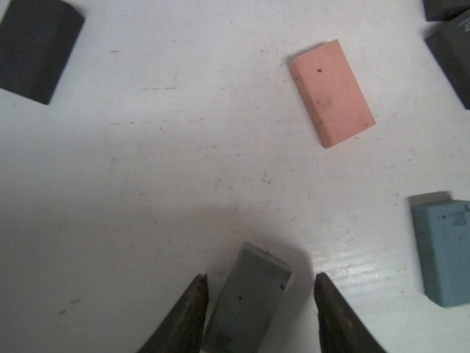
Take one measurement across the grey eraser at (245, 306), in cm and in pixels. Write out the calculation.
Actual size ≈ 2.4 cm
Edge pixels: (219, 294), (272, 319)
Size in the image = √((272 − 219)² + (319 − 294)²) = 59 px
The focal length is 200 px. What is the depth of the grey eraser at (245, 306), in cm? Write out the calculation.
Depth = focal length × actual size ÷ size in the image = 200 × 2.4 ÷ 59 = 8.1 cm
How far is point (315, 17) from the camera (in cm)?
10.7
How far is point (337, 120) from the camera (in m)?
0.10
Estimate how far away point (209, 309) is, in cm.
9.7
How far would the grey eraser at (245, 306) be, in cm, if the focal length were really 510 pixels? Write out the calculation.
Depth = focal length × actual size ÷ size in the image = 510 × 2.4 ÷ 59 = 20.7 cm
